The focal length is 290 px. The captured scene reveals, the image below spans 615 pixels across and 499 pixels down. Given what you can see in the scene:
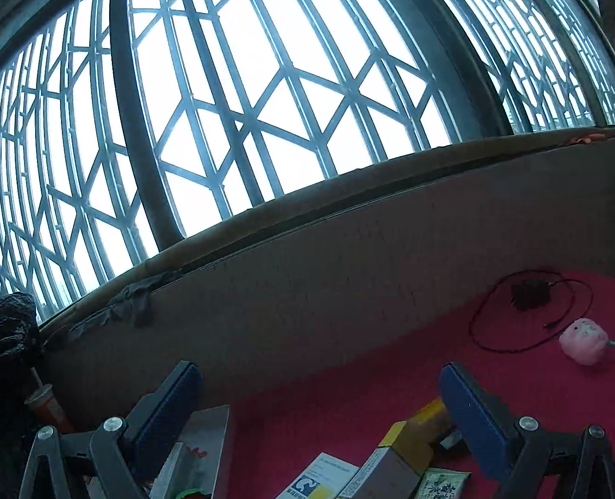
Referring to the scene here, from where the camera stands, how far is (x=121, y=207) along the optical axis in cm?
64.0

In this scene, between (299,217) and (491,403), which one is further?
(299,217)

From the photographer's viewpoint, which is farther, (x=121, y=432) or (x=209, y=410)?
(x=209, y=410)

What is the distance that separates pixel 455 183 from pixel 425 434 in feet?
1.45

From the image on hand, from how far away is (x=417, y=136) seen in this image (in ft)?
2.32

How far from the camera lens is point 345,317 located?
48.2 centimetres

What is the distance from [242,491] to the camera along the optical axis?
9.90 inches

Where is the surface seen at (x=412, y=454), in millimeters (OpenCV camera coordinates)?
(99, 193, 207)

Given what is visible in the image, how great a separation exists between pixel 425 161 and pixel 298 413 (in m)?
0.52

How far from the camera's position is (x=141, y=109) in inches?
20.78

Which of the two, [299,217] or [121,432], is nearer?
[121,432]

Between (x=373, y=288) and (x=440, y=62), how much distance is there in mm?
741

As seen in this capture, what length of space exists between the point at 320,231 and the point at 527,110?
0.97 m

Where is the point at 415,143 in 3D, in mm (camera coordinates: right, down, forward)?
(291, -299, 716)

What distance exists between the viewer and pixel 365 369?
0.44 metres

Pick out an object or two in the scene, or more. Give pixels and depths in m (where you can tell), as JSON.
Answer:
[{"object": "white-blue box", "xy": [315, 489], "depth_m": 0.190}, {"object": "black charger cable", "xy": [531, 293]}, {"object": "yellow-grey box", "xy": [384, 484], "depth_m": 0.179}, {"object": "pink plush", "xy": [585, 334]}]

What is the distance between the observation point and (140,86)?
1.997 ft

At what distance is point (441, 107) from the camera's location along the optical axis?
2.345 feet
